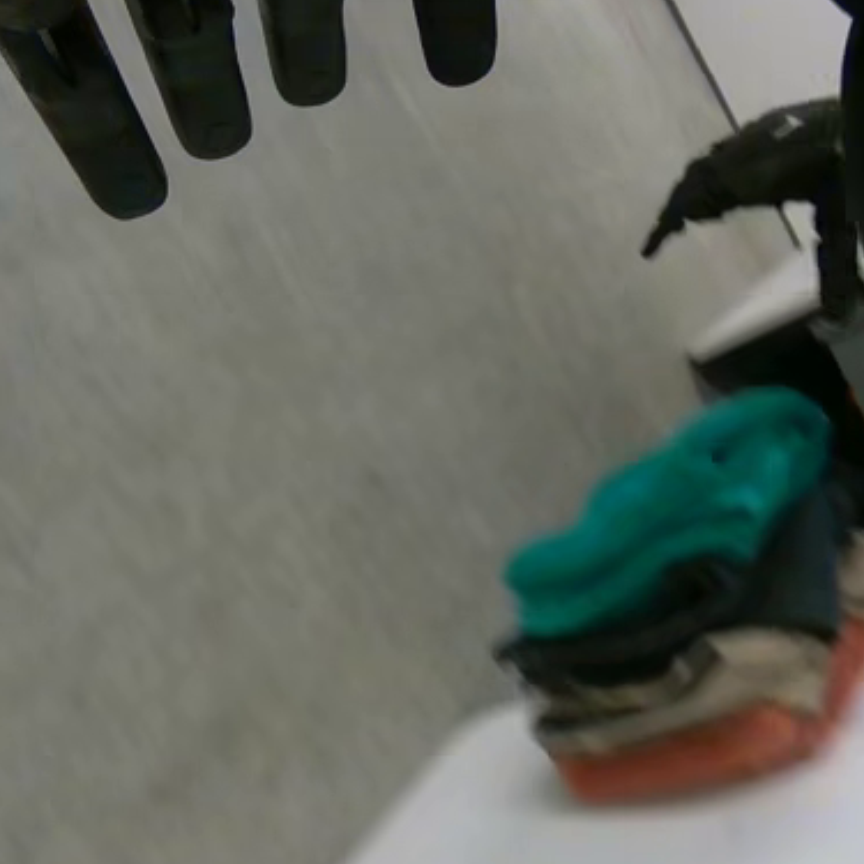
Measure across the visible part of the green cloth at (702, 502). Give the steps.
Real span ≈ 25.7 cm
Opposite edges: (521, 625), (827, 419)
Span in pixels = √((827 − 521)² + (625 − 419)²) = 369 px
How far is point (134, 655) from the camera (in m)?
0.719
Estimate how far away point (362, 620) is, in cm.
91.0
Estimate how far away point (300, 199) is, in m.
1.074
